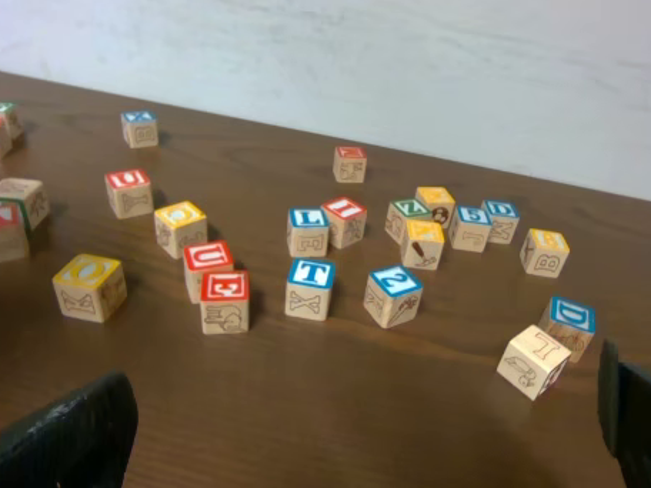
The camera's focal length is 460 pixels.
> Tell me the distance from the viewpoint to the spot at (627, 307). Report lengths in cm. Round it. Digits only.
37
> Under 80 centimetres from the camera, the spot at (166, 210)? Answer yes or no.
Yes
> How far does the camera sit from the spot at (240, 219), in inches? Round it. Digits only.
17
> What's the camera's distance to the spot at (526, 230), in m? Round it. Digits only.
0.46
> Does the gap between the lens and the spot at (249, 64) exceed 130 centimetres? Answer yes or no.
No
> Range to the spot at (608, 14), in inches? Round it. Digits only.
18
